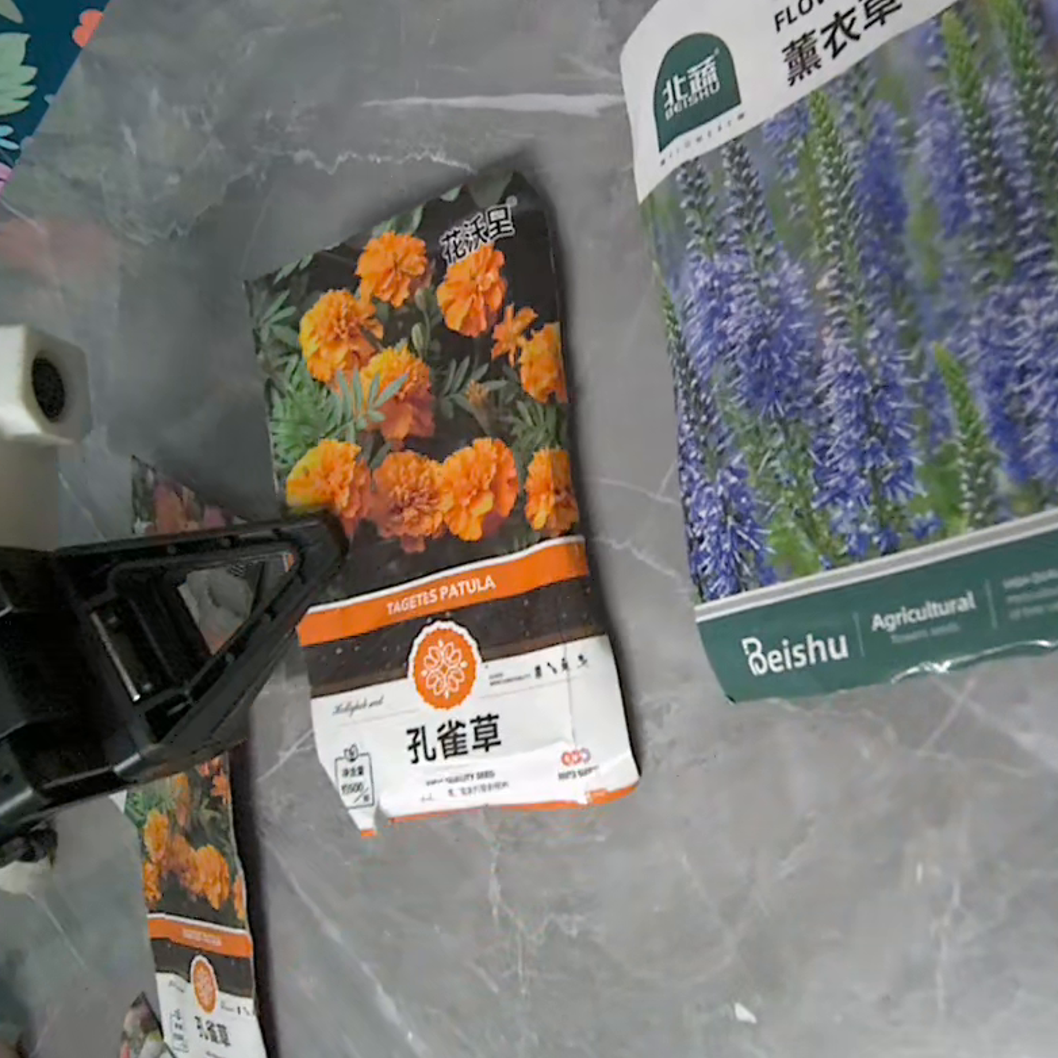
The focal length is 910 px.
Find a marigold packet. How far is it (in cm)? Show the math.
Position in the image: (468, 706)
Opposite edges: (393, 220), (484, 807)
Size in the image = sqrt((484 - 393)^2 + (807 - 220)^2) = 594 px
True size: about 18.2 cm
Distance from the camera = focal length * true size / size in the image = 910 * 18.2 / 594 = 27.9 cm
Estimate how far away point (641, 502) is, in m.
0.249
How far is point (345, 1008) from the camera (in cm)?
35.0
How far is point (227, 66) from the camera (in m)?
0.397
